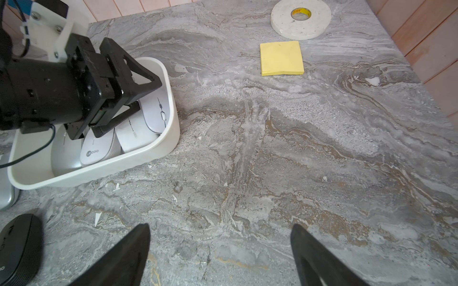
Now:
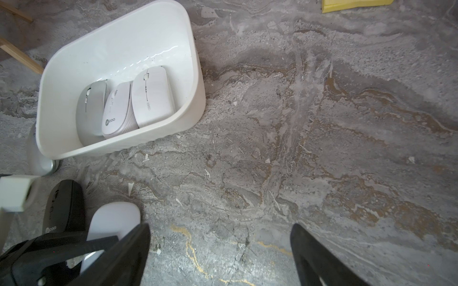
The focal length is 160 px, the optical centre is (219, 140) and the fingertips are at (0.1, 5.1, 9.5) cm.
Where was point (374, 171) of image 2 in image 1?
[302, 188]
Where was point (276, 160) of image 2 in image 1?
[232, 184]
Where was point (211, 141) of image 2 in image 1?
[179, 169]
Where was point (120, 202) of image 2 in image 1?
[84, 234]
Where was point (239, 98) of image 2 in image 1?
[203, 134]
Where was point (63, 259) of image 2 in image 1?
out of view
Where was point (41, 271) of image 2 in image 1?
out of view
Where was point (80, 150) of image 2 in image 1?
[55, 179]
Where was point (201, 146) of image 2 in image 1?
[170, 174]
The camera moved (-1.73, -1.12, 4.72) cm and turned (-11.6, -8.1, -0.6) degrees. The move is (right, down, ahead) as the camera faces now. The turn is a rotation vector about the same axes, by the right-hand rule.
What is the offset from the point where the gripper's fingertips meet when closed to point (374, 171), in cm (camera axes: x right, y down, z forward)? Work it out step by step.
Same point in image 1: (302, 188)
Lens distortion: small
Corrected for the turn = (302, 188) rotated by (11.6, 8.1, 0.6) degrees = (329, 158)
Parallax in x = 329 - 374 = -45 px
Pixels from centre = 329 - 219 = 110 px
Depth = (focal length * move right - pixels from centre * move ahead) / parallax = (160 * (-1.73) - 110 * 4.72) / (-45) = (-276.8 - 519.2) / (-45) = -796 / (-45) = 17.7 cm
Right of the camera ~ 17.1 cm
Down from the camera ~ 3.1 cm
Offset = (right, down, depth) - fingertips = (17.1, 3.1, 17.7) - (0.1, 5.1, 9.5) = (17.0, -2.0, 8.2) cm
If I closed now, would that point be between the fingertips? no
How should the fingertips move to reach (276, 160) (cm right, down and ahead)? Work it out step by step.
Same point in image 1: (232, 184)
Lens distortion: small
Corrected for the turn = (232, 184) rotated by (11.6, 8.1, 0.6) degrees = (254, 151)
Parallax in x = 254 - 276 = -22 px
Pixels from centre = 254 - 219 = 35 px
Depth = (focal length * move right - pixels from centre * move ahead) / parallax = (160 * (-1.73) - 35 * 4.72) / (-22) = (-276.8 - 165.2) / (-22) = -442 / (-22) = 20.1 cm
Right of the camera = (x - centre x) * depth / focal length = (276 - 219) * 20.1 / 160 = 7.2 cm
Down from the camera = (y - centre y) * depth / focal length = (160 - 140) * 20.1 / 160 = 2.5 cm
Offset = (right, down, depth) - fingertips = (7.2, 2.5, 20.1) - (0.1, 5.1, 9.5) = (7.1, -2.6, 10.6) cm
If I closed now, would that point be between the fingertips? no
